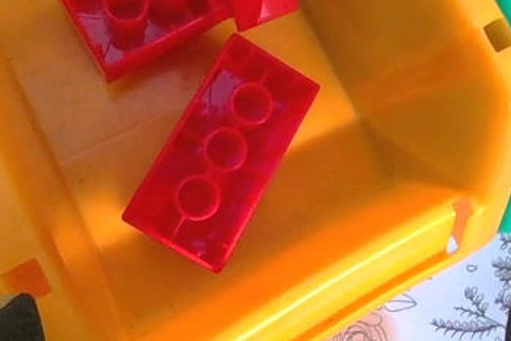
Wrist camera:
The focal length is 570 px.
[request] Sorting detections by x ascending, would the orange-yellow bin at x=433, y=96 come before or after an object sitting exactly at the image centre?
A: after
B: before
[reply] A
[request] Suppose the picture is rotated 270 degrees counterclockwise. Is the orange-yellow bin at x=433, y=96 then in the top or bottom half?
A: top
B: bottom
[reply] B
